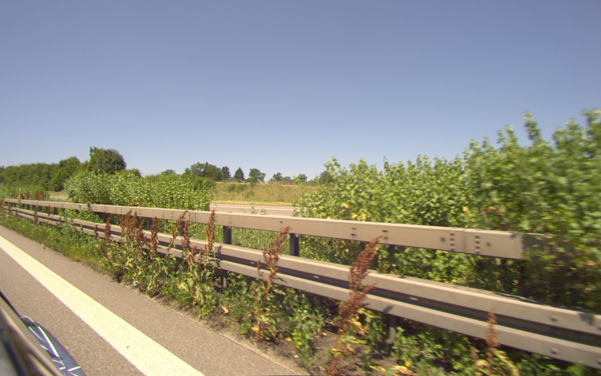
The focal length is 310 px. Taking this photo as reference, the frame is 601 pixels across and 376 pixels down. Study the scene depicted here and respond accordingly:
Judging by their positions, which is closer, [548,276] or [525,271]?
[548,276]

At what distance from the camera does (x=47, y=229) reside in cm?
962

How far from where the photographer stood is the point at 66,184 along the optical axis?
31.8 ft

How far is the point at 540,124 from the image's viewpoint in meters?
2.20

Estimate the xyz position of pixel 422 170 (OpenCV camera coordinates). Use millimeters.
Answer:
(1801, -225, 4445)

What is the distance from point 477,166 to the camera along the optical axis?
142 inches

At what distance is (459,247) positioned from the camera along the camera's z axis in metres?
2.43

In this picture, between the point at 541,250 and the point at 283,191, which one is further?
the point at 283,191

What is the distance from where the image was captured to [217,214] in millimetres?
7977

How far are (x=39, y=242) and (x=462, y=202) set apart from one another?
2484 centimetres

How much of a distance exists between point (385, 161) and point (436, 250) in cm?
215

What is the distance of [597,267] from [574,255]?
181 millimetres

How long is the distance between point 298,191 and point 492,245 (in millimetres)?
32782

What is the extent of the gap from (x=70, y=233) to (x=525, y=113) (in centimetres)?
1232

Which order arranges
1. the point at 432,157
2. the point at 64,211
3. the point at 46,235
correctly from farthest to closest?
the point at 64,211 > the point at 46,235 > the point at 432,157

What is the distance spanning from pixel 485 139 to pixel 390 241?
47.0 inches

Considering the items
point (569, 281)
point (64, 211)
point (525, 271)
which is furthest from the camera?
point (64, 211)

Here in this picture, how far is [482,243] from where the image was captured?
233 centimetres

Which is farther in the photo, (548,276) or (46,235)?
(46,235)

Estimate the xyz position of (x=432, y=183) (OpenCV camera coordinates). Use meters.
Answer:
(1.77, -0.05, 4.05)

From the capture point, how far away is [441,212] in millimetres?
20294

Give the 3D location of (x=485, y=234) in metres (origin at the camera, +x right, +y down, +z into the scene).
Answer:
(1.66, 0.40, 2.74)

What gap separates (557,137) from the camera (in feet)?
7.97
